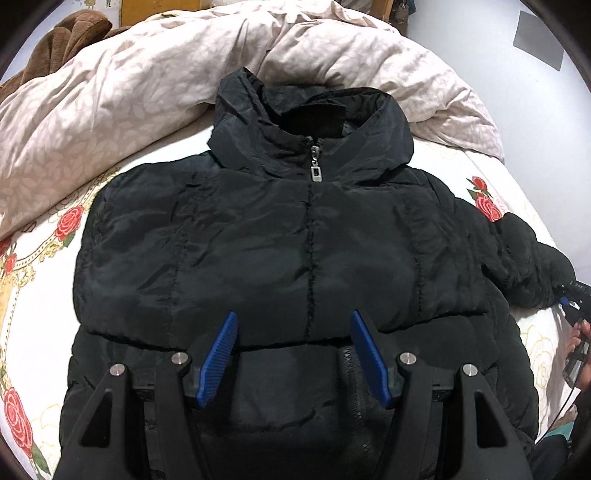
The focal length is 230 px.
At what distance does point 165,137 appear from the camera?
321 mm

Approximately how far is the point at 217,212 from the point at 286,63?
0.363 metres

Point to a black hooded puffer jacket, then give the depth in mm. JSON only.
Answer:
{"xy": [310, 240], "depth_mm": 164}

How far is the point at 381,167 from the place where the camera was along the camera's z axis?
243 mm

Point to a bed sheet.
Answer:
[41,266]

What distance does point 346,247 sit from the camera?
165 millimetres

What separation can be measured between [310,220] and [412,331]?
0.123 metres

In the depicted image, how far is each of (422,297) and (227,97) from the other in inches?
13.16

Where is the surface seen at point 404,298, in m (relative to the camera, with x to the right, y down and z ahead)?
(0.085, 0.034, 0.157)

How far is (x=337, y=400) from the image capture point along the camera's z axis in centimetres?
13.1

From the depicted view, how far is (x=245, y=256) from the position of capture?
0.152m

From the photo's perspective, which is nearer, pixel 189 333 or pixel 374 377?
pixel 374 377

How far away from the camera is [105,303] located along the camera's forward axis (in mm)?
125

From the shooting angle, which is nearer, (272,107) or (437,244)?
(437,244)

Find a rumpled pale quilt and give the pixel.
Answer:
(122, 92)

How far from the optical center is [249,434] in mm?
108

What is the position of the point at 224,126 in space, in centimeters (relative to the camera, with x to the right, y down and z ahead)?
(-8.4, -15.7, 23.9)

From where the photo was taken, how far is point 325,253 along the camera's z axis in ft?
0.528

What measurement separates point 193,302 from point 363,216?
0.149 metres

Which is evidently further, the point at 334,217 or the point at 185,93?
the point at 185,93
